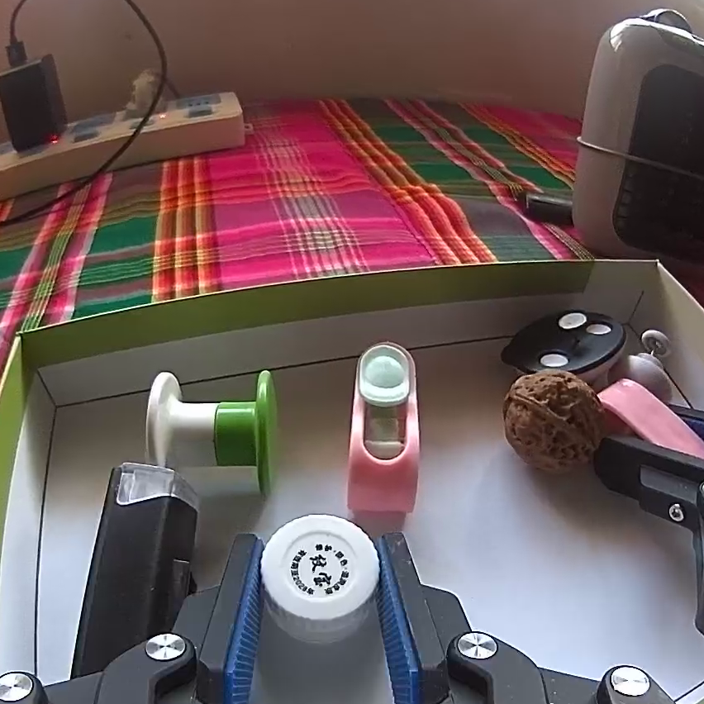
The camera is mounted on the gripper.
Measured across, the pink-and-mint clip at x=381, y=459 comes to 17 mm.
From the viewpoint of this photo, the pink-and-mint clip at x=381, y=459 is 129 mm away.
A straight line from the rough brown ball at x=550, y=411 to the pink-and-mint clip at x=381, y=459 would be 50 mm long.
